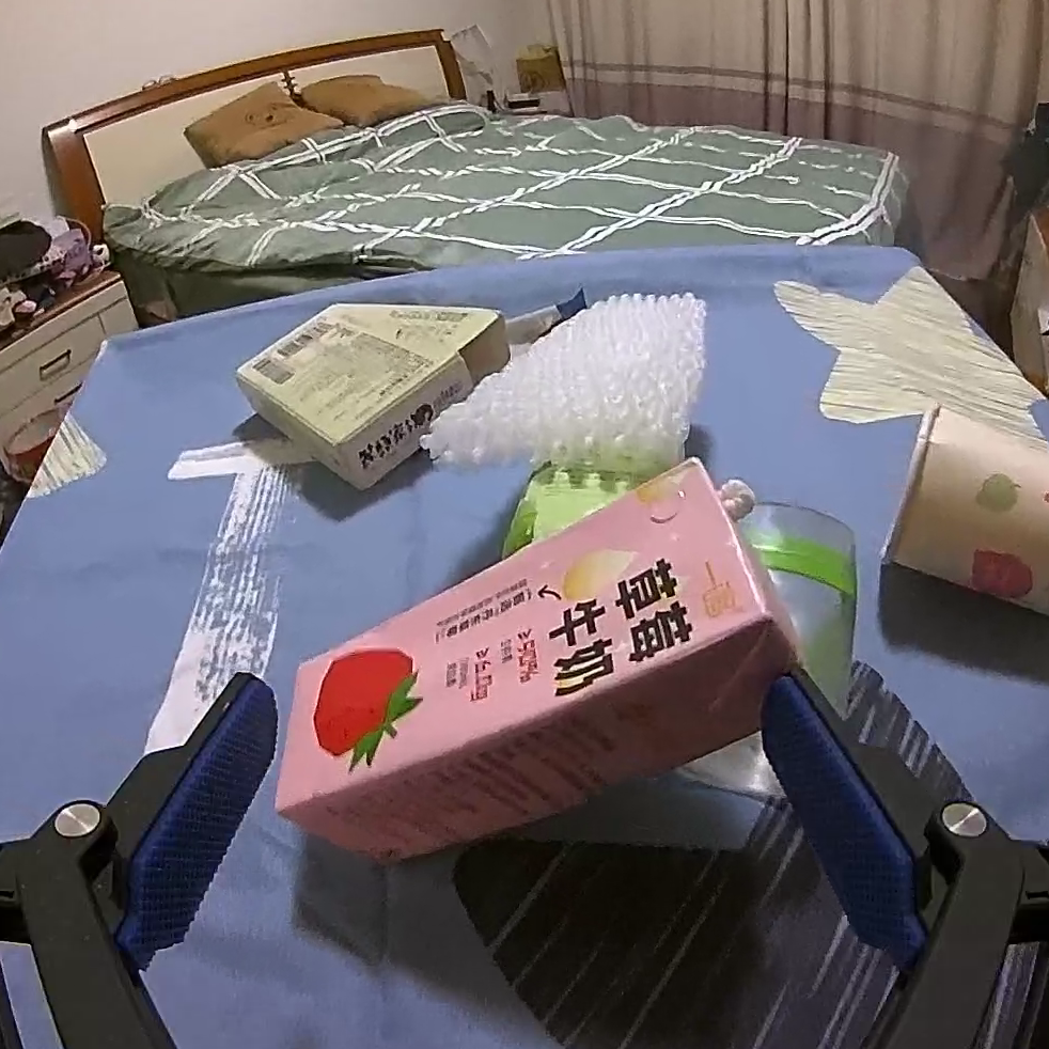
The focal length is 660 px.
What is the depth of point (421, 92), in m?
2.53
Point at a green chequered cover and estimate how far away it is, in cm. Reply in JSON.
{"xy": [454, 184], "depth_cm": 148.3}
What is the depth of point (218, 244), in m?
1.37
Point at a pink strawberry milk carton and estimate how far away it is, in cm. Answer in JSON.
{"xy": [621, 646], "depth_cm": 12.0}
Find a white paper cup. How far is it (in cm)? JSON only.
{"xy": [995, 516], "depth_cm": 17.5}
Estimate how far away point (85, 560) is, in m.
0.27
